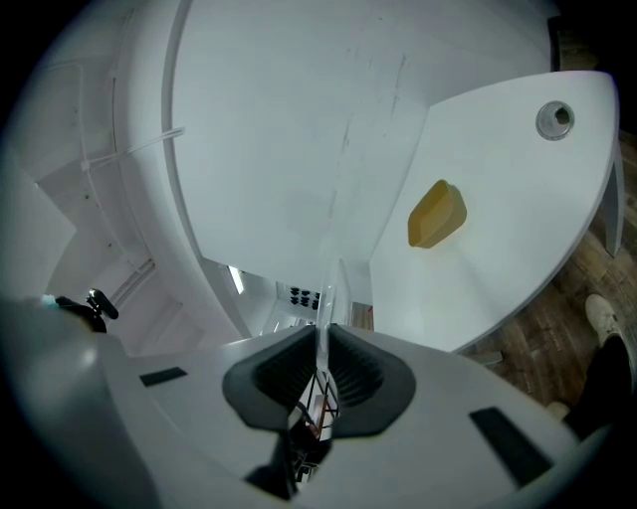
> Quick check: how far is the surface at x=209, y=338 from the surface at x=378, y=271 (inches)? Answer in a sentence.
The vector from the surface at x=209, y=338 to the surface at x=378, y=271 has a length of 162.1 in.
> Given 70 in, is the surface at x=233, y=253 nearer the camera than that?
yes
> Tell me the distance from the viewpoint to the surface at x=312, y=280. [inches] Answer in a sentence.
Seen from the camera, the surface at x=312, y=280 lies at a depth of 40.8 in.
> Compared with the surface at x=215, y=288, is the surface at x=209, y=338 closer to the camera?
no
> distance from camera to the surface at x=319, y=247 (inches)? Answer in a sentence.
The photo places the surface at x=319, y=247 at a depth of 33.3 in.
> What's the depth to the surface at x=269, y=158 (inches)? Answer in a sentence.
In this image, the depth of the surface at x=269, y=158 is roughly 23.4 in.
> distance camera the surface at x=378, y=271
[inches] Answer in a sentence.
The surface at x=378, y=271 lies at roughly 26.2 in from the camera.
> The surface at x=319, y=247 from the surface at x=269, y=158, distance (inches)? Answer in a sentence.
Measured in 3D, the distance from the surface at x=319, y=247 to the surface at x=269, y=158 is 20.5 in.
